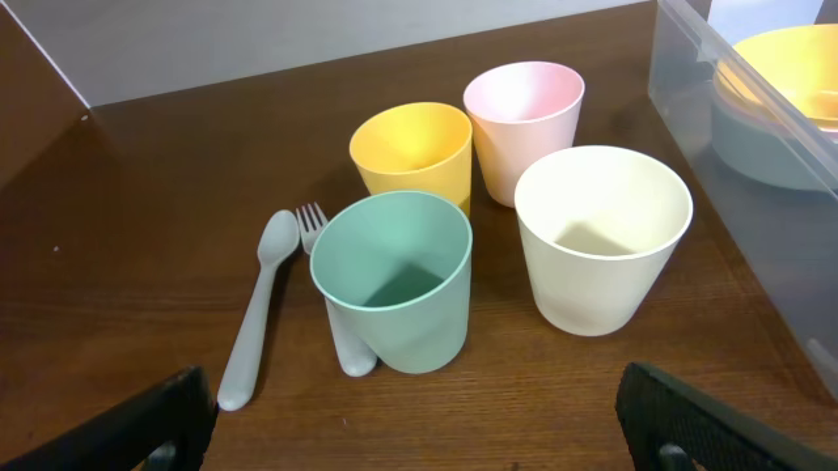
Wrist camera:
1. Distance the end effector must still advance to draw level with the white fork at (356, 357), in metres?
The white fork at (356, 357): 0.124 metres.
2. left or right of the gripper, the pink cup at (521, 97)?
Pretty sure it's right.
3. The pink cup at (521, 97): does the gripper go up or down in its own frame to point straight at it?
To aim directly at the pink cup at (521, 97), the end effector must shift, in its own frame, up.
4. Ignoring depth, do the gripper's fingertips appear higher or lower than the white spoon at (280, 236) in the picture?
In the picture, the gripper's fingertips appear lower than the white spoon at (280, 236).
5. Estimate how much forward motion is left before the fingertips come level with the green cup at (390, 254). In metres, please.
0.150 metres along the approach axis.
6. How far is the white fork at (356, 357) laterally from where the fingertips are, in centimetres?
Roughly 3.7 centimetres left.
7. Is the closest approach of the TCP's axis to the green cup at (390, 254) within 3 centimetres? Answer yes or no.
no
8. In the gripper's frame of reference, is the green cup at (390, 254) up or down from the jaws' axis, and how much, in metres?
The TCP, moving up or down in gripper coordinates to center on the green cup at (390, 254), needs to go 0.047 metres down.
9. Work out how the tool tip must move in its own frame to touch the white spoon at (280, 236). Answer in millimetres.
Go 109 millimetres left, 74 millimetres down and 228 millimetres forward.
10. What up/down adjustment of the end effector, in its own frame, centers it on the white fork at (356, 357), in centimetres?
The gripper's vertical error to the white fork at (356, 357), expressed in its own frame, is 10.3 centimetres down.
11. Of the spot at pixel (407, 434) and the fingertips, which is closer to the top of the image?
The fingertips are nearer the top of the image than the spot at pixel (407, 434).
